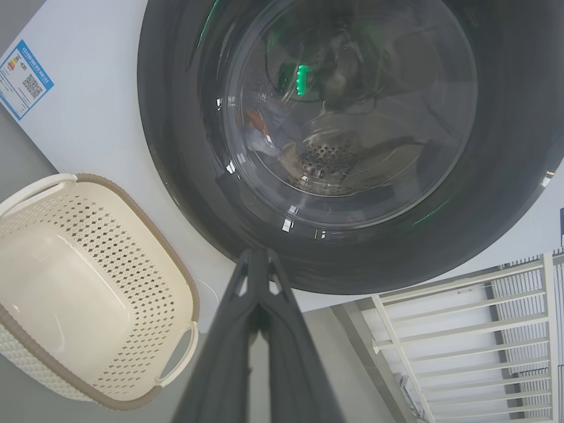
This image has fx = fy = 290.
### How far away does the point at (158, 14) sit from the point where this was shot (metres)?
0.316 metres

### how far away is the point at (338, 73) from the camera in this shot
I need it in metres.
0.357 metres

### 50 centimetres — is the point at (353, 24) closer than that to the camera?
yes

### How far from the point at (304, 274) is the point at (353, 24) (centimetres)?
32.7 centimetres

